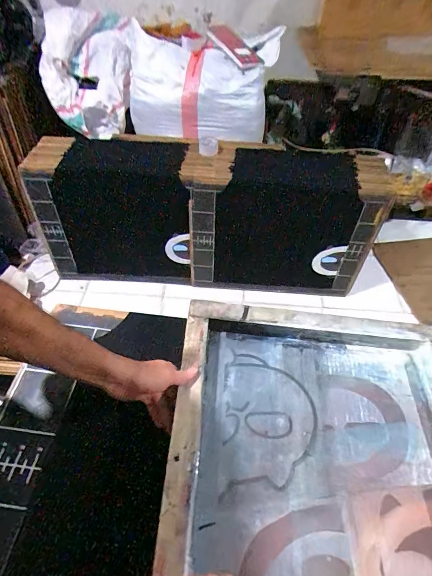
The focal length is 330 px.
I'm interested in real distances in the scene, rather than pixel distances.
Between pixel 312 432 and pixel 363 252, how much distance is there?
116.8cm

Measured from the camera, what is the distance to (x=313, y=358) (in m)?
0.597

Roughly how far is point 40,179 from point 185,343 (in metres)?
1.202

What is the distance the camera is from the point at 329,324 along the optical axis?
60.4 cm

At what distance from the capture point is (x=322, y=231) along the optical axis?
60.41 inches

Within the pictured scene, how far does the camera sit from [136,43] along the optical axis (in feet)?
4.510

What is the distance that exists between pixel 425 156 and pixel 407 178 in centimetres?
21.2

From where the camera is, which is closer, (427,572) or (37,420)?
(427,572)

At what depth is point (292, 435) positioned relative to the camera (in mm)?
518

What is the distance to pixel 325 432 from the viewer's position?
0.525 meters

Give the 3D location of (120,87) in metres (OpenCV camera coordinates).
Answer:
(-0.433, -0.906, 1.471)

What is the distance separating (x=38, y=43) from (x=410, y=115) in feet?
5.862

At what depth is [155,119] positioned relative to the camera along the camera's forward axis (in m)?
1.421

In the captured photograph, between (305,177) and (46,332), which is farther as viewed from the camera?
(305,177)

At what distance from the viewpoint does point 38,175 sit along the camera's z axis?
1371 mm

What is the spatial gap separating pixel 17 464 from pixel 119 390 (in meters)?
0.221

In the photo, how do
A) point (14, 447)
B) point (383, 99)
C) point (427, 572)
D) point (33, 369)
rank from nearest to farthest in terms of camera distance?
1. point (427, 572)
2. point (14, 447)
3. point (33, 369)
4. point (383, 99)

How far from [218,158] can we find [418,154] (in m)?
1.315

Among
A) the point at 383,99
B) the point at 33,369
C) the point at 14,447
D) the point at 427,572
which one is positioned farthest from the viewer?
the point at 383,99

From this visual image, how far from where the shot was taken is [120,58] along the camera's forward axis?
4.785 ft

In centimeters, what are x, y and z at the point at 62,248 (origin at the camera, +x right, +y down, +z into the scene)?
(-79.1, -20.5, 167.4)

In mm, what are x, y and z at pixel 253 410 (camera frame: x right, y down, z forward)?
(62, 202, 534)

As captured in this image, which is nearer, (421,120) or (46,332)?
(46,332)
